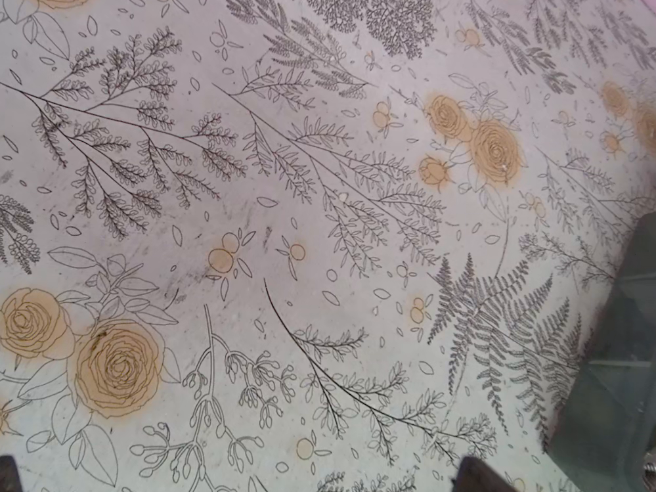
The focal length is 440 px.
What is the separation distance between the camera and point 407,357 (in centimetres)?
25.8

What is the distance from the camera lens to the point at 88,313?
0.589 ft

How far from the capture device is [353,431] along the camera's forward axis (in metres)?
0.235

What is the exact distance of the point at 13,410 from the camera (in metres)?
0.160

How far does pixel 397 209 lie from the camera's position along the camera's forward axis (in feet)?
0.893

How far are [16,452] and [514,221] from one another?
0.303 m

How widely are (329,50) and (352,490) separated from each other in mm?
226

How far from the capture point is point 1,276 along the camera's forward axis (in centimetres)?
16.4

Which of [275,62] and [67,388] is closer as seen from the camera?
[67,388]

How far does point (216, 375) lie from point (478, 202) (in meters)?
0.195

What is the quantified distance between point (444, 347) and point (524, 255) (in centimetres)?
8.9

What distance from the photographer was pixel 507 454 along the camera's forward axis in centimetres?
28.1

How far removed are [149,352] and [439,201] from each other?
190 mm

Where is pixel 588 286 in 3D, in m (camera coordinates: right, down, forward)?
(0.170, 0.024, 0.340)

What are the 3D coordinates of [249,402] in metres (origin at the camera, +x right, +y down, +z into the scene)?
(-0.039, 0.069, 0.210)

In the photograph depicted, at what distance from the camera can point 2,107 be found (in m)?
0.173

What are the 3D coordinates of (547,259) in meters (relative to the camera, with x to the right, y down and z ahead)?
(0.139, 0.008, 0.325)

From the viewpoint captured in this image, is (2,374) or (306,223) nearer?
(2,374)

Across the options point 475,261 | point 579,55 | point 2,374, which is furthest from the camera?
point 579,55

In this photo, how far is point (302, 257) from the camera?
0.775 feet

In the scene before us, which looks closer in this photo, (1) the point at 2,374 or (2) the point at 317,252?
(1) the point at 2,374

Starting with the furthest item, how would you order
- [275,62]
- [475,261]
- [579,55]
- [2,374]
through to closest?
[579,55]
[475,261]
[275,62]
[2,374]

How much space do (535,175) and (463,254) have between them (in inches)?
3.52
